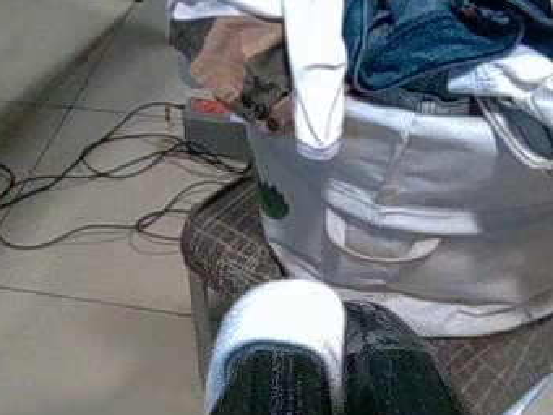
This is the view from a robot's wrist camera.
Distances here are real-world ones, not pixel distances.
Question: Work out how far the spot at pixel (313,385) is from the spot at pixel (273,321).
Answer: 1.2 cm

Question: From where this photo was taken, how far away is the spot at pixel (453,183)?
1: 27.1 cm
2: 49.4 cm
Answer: 2

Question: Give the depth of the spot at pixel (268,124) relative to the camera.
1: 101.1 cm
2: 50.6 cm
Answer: 2

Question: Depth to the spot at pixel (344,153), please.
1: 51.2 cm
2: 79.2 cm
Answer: 1

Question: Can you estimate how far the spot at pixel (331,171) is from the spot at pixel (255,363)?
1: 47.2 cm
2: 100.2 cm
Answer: 1

